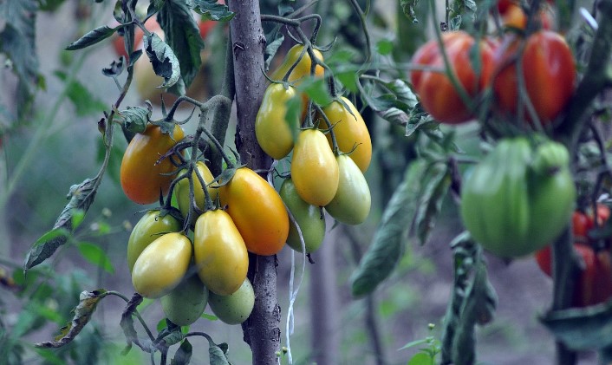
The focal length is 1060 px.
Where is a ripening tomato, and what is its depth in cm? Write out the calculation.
Position in the image: (536, 74)
Edges: (515, 114), (552, 31)
Size in pixels = √((552 − 515)² + (114 − 31)²) = 91 px
Actual size ≈ 5.9 cm
Depth = focal length × actual size / size in pixels = 1060 × 5.9 / 91 = 68.7 cm
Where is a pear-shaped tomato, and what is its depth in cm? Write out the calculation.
Position in the image: (219, 252)
Edges: (211, 211), (228, 295)
Size in pixels = √((228 − 211)² + (295 − 211)²) = 86 px
Actual size ≈ 7.1 cm
Depth = focal length × actual size / size in pixels = 1060 × 7.1 / 86 = 87.5 cm
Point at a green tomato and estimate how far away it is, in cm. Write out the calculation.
Position in the image: (518, 197)
Edges: (480, 244), (562, 145)
Size in pixels = √((562 − 480)² + (244 − 145)²) = 129 px
Actual size ≈ 8.1 cm
Depth = focal length × actual size / size in pixels = 1060 × 8.1 / 129 = 66.6 cm
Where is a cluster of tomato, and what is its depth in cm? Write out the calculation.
Position in the image: (315, 153)
Edges: (289, 49), (319, 245)
Size in pixels = √((319 − 289)² + (245 − 49)²) = 198 px
Actual size ≈ 17.6 cm
Depth = focal length × actual size / size in pixels = 1060 × 17.6 / 198 = 94.2 cm
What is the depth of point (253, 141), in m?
0.97
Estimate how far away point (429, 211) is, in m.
1.07
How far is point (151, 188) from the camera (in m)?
0.96
